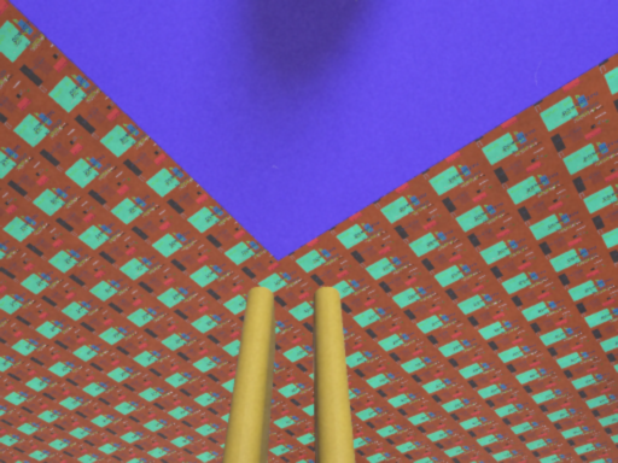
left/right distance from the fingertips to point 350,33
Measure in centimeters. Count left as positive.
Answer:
-2.6
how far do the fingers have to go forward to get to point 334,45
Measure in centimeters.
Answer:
15.5
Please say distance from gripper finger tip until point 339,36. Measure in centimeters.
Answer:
16.2
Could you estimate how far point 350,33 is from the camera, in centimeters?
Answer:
23.0
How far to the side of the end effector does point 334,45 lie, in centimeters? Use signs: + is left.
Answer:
-1.9
